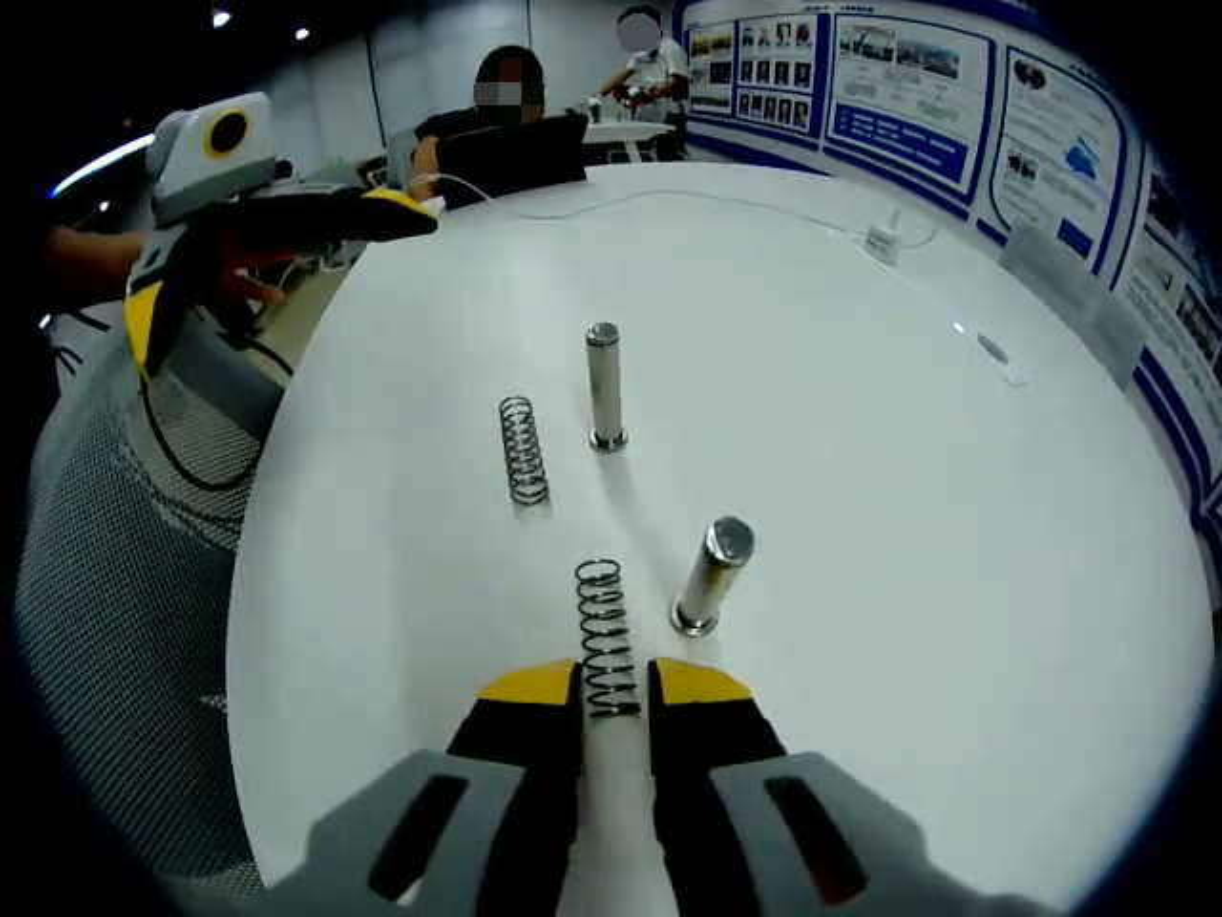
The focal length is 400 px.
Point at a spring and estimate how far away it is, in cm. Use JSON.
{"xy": [600, 587], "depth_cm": 13.8}
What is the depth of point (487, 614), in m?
0.133
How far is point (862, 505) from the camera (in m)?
0.154
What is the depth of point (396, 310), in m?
0.274
